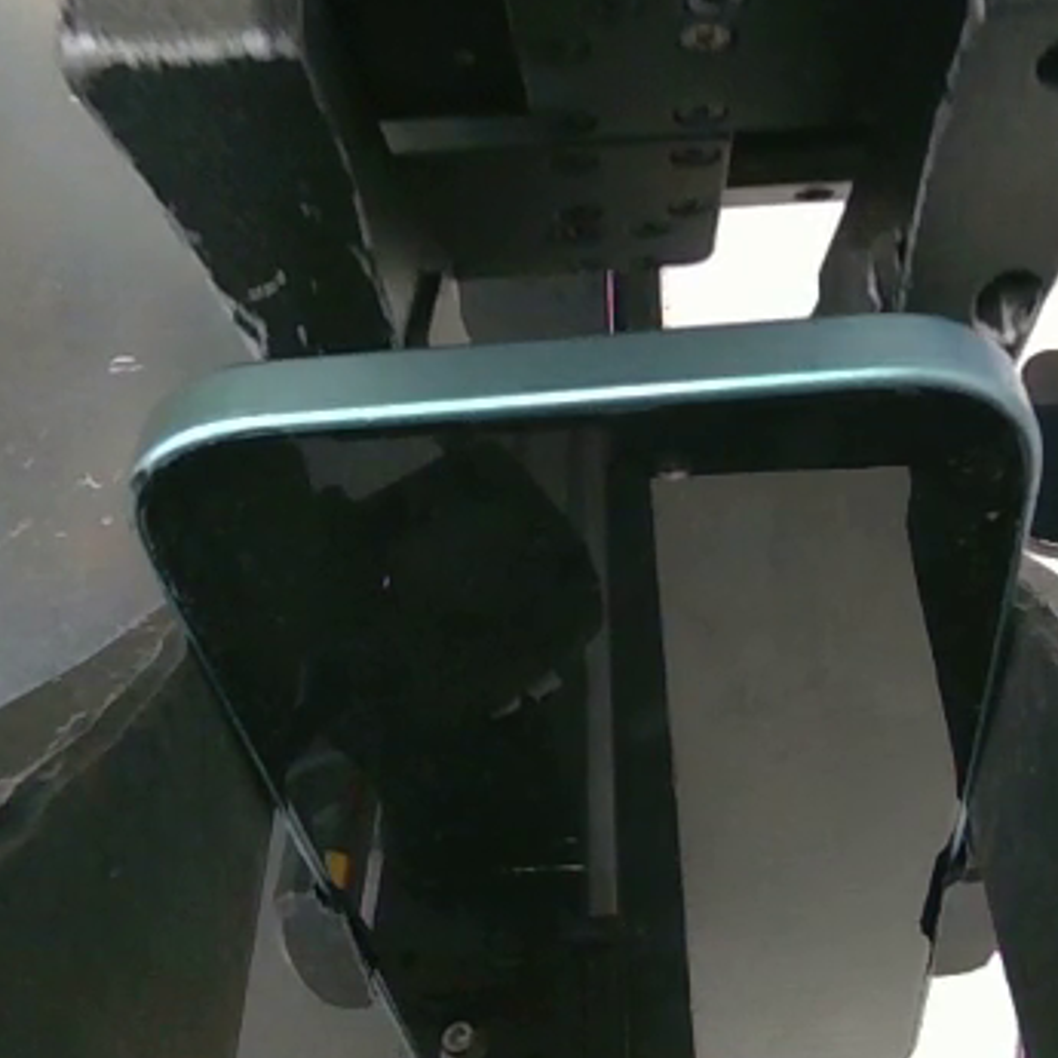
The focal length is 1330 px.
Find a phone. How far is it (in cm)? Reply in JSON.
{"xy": [593, 578], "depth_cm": 11.5}
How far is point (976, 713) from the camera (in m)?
0.127
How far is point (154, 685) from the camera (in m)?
0.113
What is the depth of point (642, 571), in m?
0.114
